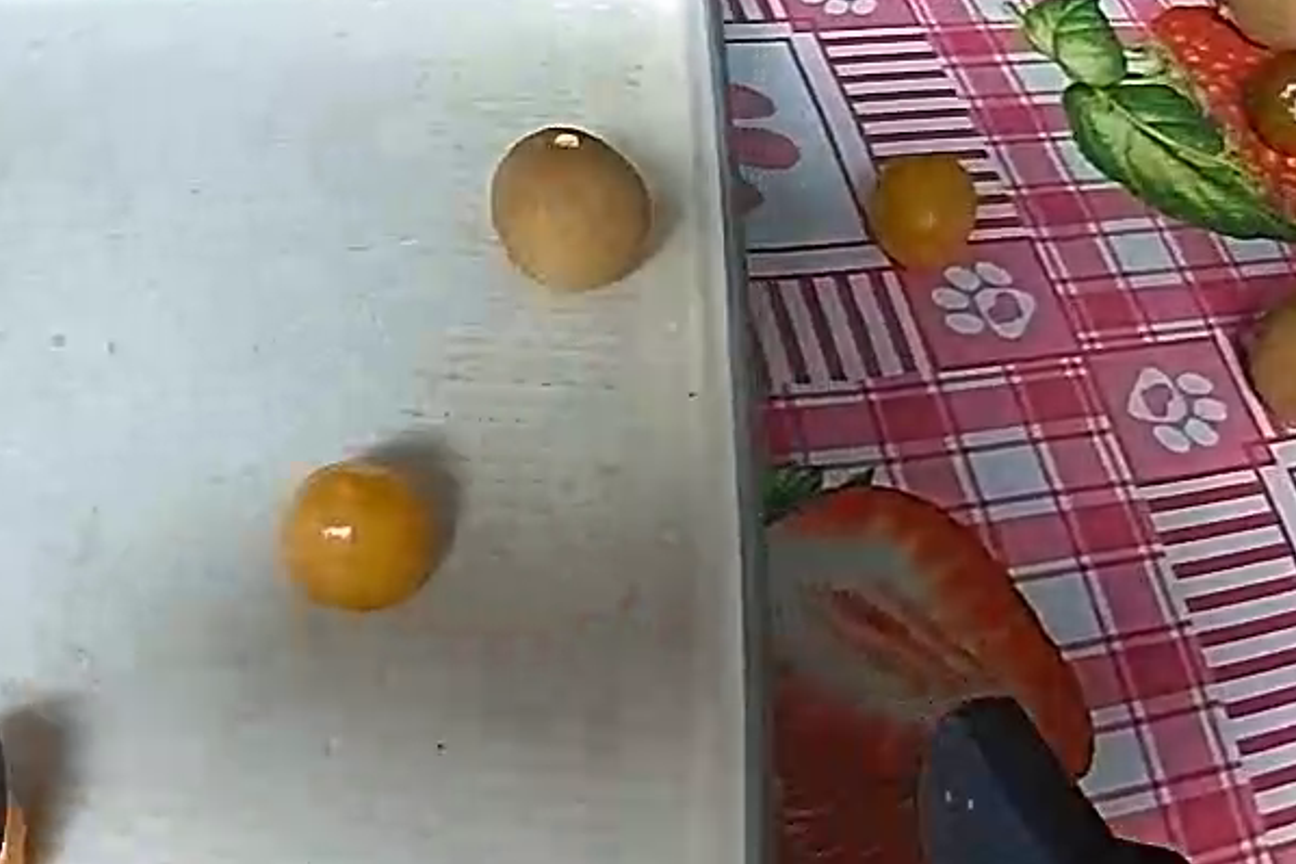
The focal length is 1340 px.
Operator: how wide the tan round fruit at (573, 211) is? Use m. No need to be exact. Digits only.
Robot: 0.03
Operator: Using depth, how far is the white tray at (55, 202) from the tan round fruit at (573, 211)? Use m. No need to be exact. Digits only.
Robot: 0.10
